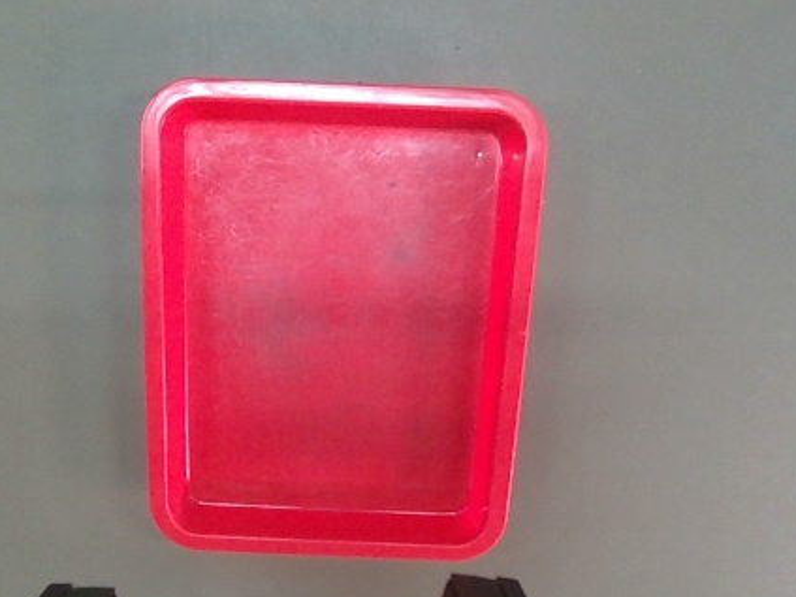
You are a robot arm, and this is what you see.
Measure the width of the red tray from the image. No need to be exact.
26 cm
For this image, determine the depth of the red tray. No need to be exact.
52 cm
